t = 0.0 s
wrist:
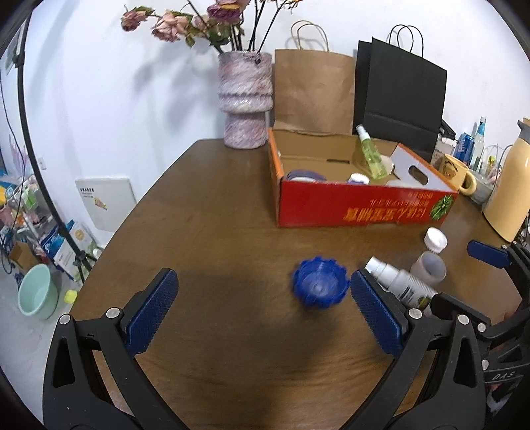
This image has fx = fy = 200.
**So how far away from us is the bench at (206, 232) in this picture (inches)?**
9.8 in.

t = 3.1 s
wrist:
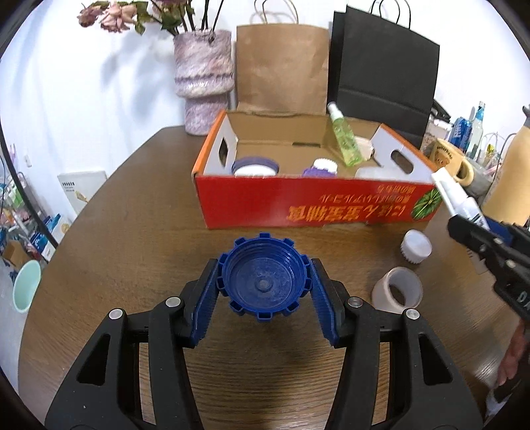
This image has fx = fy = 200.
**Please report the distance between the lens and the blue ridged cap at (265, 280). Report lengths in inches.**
4.6 in.

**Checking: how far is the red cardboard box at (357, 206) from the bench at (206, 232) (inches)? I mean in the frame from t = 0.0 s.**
7.6 in.

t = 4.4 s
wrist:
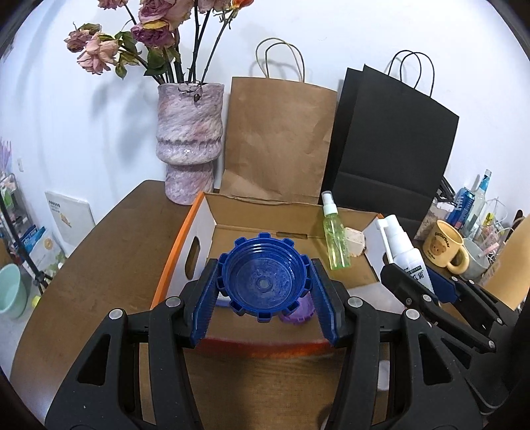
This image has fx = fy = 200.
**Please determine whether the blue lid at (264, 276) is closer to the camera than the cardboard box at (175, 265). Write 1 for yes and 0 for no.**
1

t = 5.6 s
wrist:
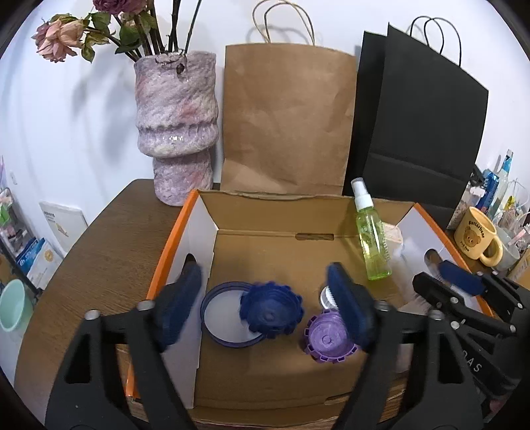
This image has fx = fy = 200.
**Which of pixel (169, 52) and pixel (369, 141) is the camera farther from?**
Pixel (369, 141).

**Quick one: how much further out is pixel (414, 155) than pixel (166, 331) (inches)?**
6.9 in.

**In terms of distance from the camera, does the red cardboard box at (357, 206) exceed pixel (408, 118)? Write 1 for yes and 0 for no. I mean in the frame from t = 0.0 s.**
0

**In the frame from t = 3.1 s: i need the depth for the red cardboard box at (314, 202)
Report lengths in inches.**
7.7 in.

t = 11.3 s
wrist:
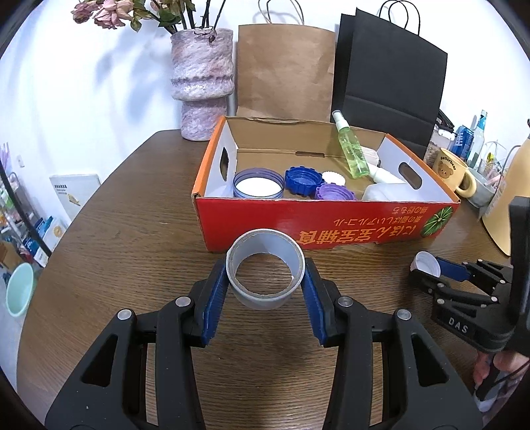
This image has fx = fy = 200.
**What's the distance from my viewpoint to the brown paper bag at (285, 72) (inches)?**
13.3 in.

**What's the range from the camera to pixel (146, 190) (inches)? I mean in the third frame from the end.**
16.4 in.

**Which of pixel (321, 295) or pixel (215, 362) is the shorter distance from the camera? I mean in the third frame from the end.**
Pixel (321, 295).

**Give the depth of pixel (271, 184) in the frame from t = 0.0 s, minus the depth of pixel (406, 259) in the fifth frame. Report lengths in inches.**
5.8 in.

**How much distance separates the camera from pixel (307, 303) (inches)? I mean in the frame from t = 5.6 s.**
7.7 in.

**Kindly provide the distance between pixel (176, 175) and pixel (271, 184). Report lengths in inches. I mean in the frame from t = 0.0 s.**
7.2 in.

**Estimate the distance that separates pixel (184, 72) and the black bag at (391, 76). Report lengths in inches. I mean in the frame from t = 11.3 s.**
15.5 in.

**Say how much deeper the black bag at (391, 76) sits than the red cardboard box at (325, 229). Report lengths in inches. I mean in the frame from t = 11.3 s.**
4.0 in.

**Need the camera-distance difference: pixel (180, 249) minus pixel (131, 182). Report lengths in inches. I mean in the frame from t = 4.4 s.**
-11.3 in.

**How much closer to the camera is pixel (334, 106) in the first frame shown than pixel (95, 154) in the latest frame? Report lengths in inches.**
3.3 in.

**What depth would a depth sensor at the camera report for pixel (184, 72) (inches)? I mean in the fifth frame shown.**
11.2 in.

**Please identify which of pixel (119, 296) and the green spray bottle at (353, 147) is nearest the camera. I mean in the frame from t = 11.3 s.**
Pixel (119, 296).

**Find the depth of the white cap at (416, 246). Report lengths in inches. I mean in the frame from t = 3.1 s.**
7.1 in.

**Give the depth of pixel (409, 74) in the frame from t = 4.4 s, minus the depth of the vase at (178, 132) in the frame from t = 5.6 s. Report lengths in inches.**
2.3 in.

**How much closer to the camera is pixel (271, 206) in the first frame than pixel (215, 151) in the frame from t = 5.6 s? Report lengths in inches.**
2.0 in.

